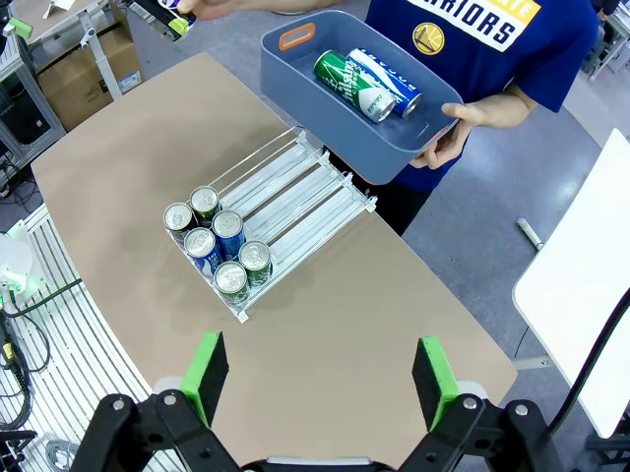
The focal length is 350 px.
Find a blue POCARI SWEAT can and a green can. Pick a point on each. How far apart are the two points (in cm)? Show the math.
Blue POCARI SWEAT can: pixel (200, 245), depth ≈ 55.4 cm
Green can: pixel (338, 73), depth ≈ 50.1 cm
Difference across the image ≈ 34.6 cm
Depth difference = 55.4 − 50.1 = 5.3 cm
Distance = √(difference across the image² + depth difference²) = √(34.6² + 5.3²) = 35.0 cm
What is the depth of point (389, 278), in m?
0.72
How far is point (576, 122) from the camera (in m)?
2.39
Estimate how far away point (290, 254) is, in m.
0.71
